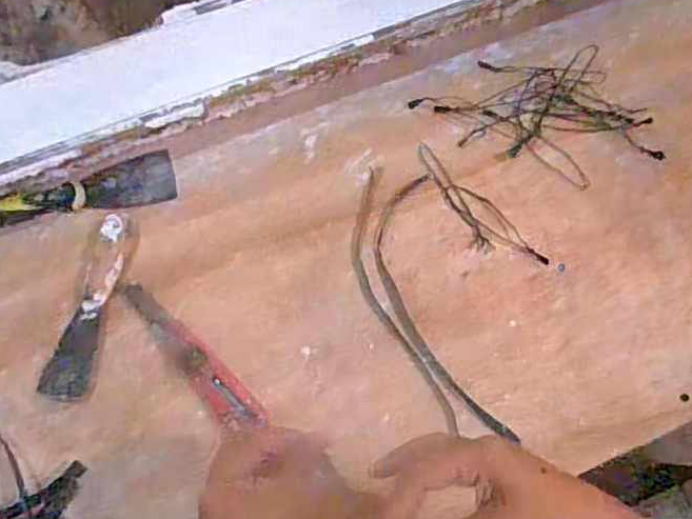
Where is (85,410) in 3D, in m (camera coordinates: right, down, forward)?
(-0.223, 0.131, 0.572)

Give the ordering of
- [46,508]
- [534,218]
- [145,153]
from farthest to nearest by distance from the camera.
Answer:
[145,153] > [534,218] > [46,508]

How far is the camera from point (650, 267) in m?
0.570

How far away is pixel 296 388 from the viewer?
1.834 ft

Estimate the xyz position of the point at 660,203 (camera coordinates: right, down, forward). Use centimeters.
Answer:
(31.0, -5.5, 59.4)

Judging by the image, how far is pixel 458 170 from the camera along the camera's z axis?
632mm

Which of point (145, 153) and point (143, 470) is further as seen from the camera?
point (145, 153)

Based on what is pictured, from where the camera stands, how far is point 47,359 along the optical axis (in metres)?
0.589

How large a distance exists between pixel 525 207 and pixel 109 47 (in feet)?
1.497

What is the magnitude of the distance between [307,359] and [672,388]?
32.4 cm

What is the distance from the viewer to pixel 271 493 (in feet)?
1.293

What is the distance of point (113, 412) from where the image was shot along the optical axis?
0.569 m

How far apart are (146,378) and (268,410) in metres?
0.114

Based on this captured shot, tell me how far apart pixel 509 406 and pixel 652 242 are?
21.7 cm

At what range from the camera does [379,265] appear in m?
0.596

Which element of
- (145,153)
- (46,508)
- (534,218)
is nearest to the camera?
(46,508)

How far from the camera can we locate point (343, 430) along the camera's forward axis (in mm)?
539

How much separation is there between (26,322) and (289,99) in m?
0.326

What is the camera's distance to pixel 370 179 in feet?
2.062

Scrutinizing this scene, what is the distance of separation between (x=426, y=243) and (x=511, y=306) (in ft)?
0.332

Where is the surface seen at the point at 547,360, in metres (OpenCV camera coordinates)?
(0.181, 0.091, 0.549)

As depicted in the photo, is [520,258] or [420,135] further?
[420,135]

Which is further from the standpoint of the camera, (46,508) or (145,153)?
(145,153)
